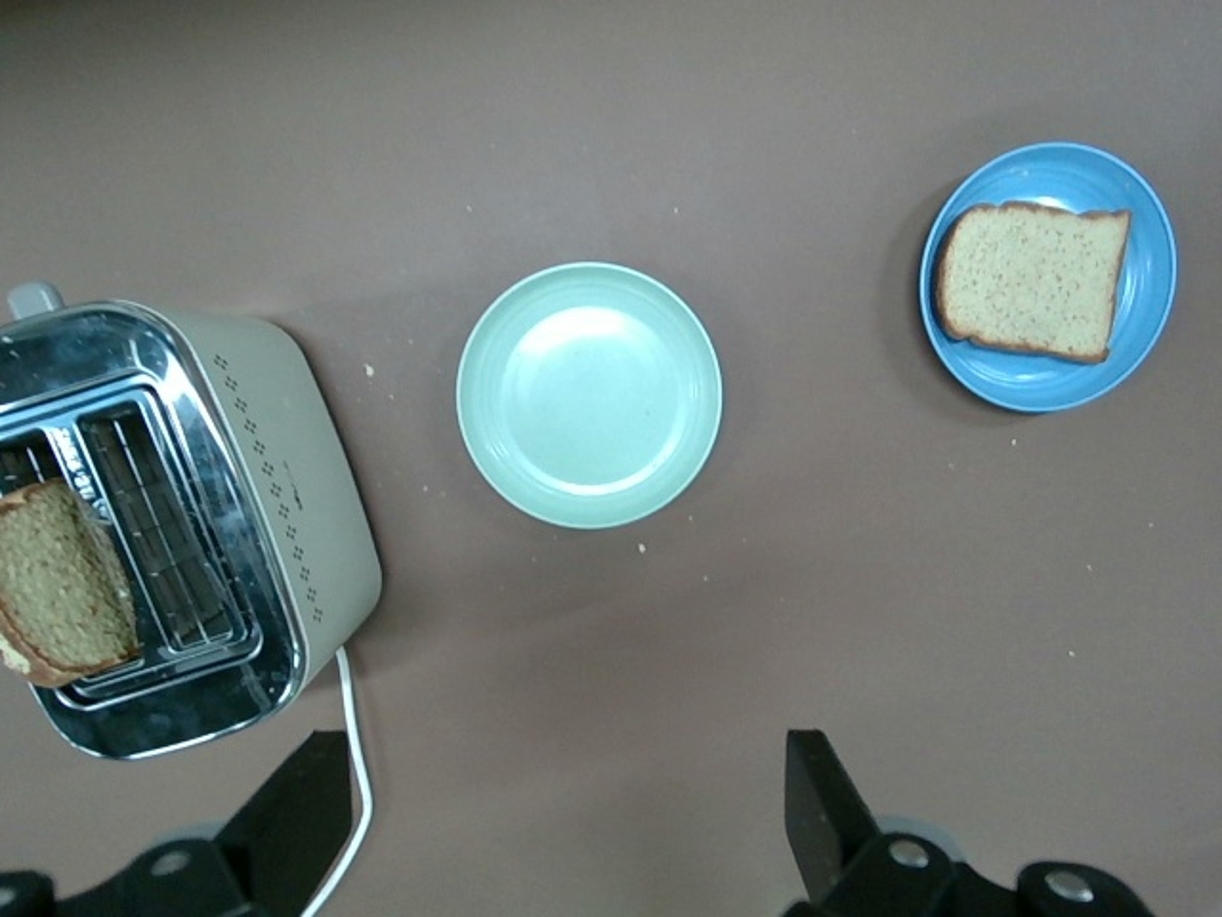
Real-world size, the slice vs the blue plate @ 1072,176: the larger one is the blue plate.
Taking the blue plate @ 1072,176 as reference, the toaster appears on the left side in the photo.
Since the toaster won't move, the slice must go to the left in the image to meet it.
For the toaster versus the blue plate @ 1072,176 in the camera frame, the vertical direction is down.
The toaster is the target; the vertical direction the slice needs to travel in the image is down.
